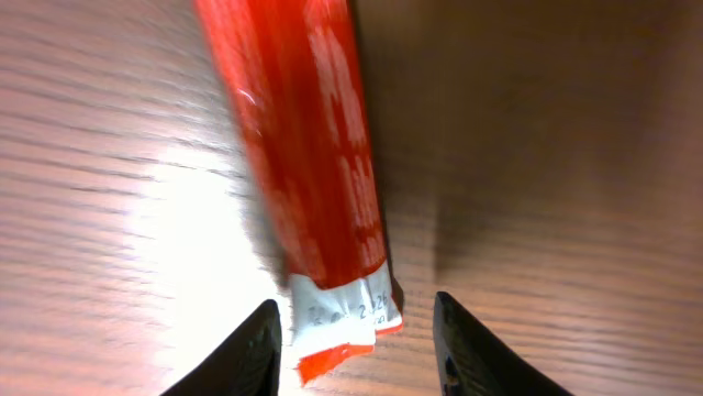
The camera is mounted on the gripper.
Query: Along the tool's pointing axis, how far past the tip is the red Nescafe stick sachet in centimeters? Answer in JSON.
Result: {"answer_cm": 0.6}
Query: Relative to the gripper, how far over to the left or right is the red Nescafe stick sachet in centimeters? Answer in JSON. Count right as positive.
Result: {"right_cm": -1.3}
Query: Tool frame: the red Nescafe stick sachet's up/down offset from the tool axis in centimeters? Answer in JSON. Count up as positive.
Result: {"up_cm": 7.0}
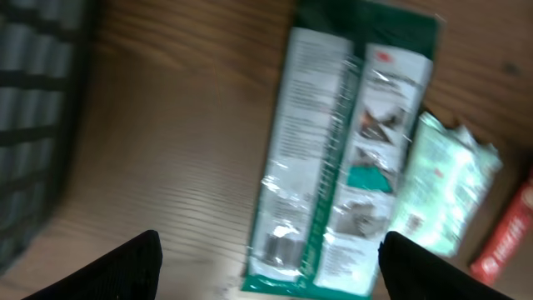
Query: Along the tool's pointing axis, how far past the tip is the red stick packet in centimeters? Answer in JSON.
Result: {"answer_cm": 15.1}
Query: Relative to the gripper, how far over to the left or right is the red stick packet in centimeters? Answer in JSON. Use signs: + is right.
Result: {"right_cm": 26.2}
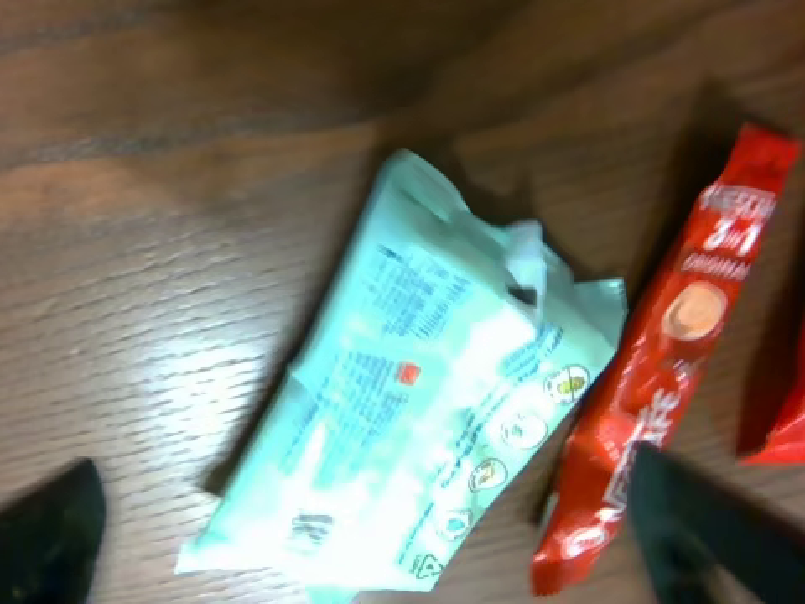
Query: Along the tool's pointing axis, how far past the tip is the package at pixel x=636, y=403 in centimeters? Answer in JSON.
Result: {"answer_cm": 6.5}
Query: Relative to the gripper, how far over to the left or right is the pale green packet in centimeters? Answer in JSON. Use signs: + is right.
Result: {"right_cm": 2.4}
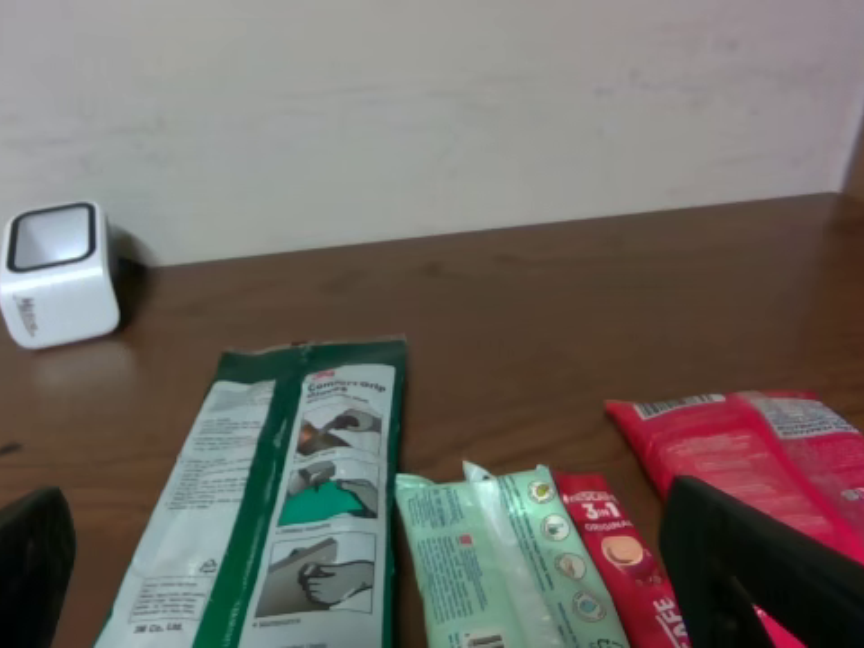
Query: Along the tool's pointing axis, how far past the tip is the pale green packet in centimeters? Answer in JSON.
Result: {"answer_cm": 10.1}
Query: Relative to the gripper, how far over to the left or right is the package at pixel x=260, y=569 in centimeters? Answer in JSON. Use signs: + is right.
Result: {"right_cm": -4.5}
